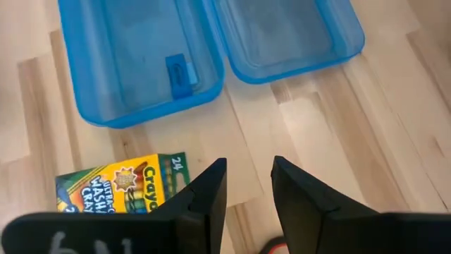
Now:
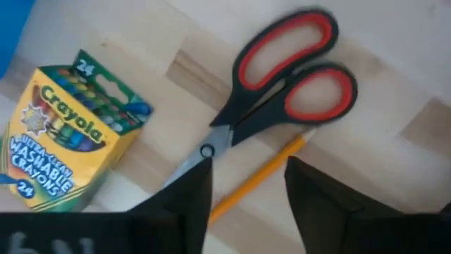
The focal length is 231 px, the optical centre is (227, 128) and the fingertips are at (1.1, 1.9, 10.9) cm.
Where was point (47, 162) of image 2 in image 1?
[105, 210]
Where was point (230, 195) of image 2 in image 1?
out of view
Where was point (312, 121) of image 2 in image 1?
out of view
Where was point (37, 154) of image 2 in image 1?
[104, 200]
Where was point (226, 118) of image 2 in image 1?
out of view
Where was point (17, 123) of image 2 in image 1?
[111, 171]
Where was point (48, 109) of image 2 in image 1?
[140, 181]
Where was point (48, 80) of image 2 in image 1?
[156, 164]
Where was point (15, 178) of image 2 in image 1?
[72, 202]
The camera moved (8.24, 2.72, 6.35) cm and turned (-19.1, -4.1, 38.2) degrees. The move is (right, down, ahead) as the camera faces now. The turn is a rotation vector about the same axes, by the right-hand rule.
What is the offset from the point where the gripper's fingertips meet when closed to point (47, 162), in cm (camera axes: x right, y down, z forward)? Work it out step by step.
Same point in image 1: (105, 210)
Lens distortion: small
Without the rotation = (105, 210) rotated by (19.1, 4.1, -38.2) degrees = (179, 179)
Disparity in x = 179 - 47 = 132 px
Pixels from centre = 179 - 227 = -48 px
Depth = (focal length * move right - pixels from centre * move ahead) / disparity = (231 * 8.24 - (-48) * 6.35) / 132 = (1903.44 - (-304.8)) / 132 = 2208.24 / 132 = 16.7 cm
Right of the camera: about -13.2 cm
Down from the camera: about 2.5 cm
Offset = (right, down, depth) - fingertips = (-13.2, 2.5, 16.7) - (1.1, 1.9, 10.9) = (-14.3, 0.6, 5.8) cm
Between the fingers? no
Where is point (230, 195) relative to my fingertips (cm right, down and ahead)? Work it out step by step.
Same point in image 1: out of view, so can't triangulate
Estimated depth: about 18.2 cm
Right of the camera = (x - centre x) * depth / focal length = (230 - 227) * 18.2 / 231 = 0.2 cm
Down from the camera = (y - centre y) * depth / focal length = (195 - 128) * 18.2 / 231 = 5.3 cm
Offset = (right, down, depth) - fingertips = (0.2, 5.3, 18.2) - (1.1, 1.9, 10.9) = (-0.9, 3.4, 7.3) cm
Between the fingers? no
